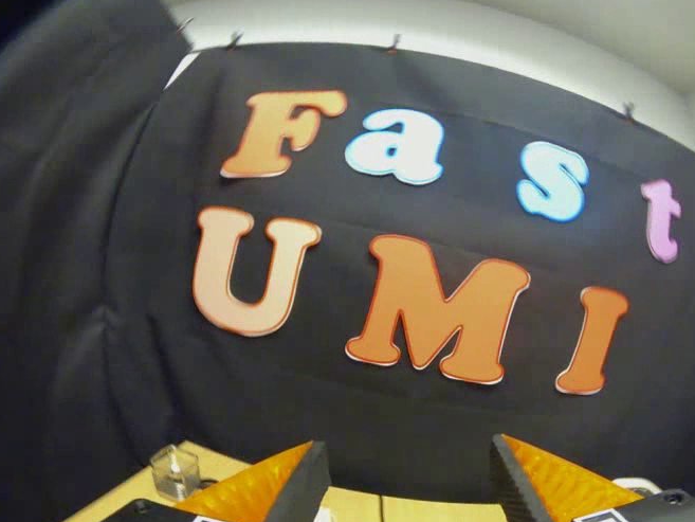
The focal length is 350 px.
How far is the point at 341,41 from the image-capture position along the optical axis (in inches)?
34.87

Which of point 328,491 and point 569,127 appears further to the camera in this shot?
point 569,127

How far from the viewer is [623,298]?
65.0cm

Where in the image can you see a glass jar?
(176, 472)

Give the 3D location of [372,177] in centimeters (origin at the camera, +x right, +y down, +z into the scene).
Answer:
(5.5, -22.4, 77.4)

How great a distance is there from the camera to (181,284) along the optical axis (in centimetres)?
80.3

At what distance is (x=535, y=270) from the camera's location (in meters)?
0.69

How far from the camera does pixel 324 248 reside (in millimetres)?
757

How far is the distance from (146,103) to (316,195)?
2.049 ft

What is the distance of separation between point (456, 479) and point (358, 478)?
0.821 feet

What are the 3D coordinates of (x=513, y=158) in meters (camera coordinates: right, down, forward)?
(0.401, -0.303, 0.737)

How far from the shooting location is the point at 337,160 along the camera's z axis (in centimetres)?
79.3

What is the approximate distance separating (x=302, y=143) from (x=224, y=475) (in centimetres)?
91.4

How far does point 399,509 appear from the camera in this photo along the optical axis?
0.54 meters

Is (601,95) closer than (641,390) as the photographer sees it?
No

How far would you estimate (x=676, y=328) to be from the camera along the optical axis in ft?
1.97

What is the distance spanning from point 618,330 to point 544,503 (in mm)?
858

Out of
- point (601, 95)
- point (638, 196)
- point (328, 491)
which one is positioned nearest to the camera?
point (328, 491)
